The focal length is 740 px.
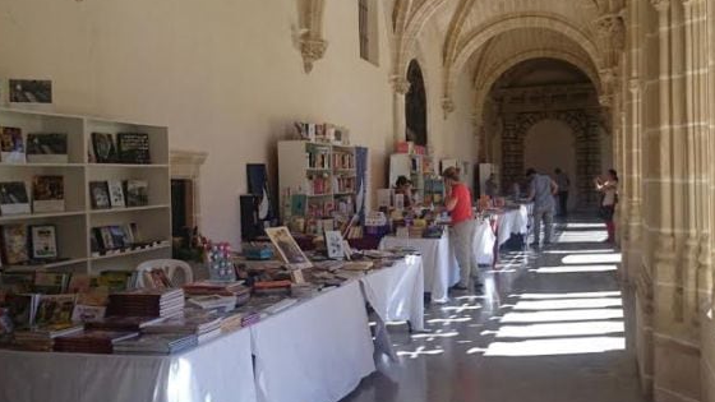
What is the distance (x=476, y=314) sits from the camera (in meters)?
7.76

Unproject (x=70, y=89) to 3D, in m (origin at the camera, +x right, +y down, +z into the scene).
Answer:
(-2.12, -0.82, 5.54)

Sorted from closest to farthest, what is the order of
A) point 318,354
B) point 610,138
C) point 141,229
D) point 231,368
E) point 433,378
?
1. point 231,368
2. point 318,354
3. point 433,378
4. point 141,229
5. point 610,138

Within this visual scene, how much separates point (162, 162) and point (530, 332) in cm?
364

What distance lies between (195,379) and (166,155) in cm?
344

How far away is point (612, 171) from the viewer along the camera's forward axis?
14.5 meters

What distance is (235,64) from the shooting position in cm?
811

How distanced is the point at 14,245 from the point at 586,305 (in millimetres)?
5864

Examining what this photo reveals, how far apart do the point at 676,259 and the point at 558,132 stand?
2410 centimetres

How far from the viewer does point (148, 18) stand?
647cm

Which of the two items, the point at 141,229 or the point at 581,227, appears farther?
the point at 581,227

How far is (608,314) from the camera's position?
7.64 m

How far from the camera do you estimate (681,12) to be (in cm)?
475

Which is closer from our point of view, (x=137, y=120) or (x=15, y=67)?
(x=15, y=67)

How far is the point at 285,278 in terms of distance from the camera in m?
4.89

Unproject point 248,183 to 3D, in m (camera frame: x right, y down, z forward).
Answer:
(-1.23, -0.20, 8.38)

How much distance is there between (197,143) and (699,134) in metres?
4.59

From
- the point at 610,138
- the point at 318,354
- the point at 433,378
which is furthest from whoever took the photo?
the point at 610,138

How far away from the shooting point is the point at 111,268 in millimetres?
5927

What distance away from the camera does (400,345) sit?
647 cm

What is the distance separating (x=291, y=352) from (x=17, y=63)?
2.79 meters

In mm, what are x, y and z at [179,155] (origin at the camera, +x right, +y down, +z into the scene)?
(-1649, -427, 6917)

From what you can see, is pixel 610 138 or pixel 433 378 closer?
pixel 433 378
